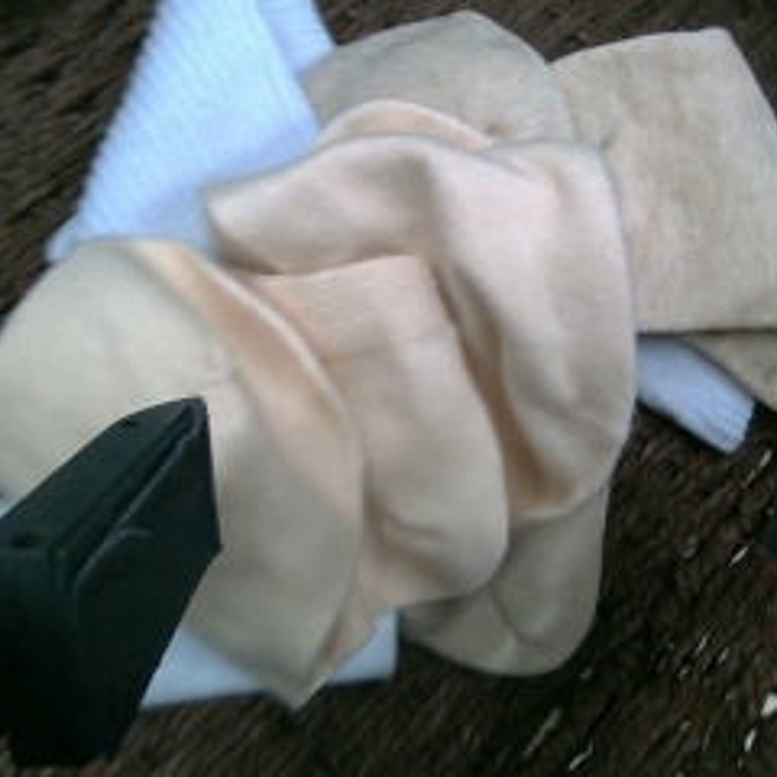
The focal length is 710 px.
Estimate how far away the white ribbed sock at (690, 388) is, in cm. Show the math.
True size ≈ 1.8 cm
Endpoints: (674, 415), (708, 360)
Size in pixels = sqrt((708 - 674)^2 + (415 - 360)^2) = 65 px
Depth = focal length * true size / size in pixels = 710 * 1.8 / 65 = 19.7 cm
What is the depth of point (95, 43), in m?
0.183
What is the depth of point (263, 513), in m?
0.126
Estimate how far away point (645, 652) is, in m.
0.181
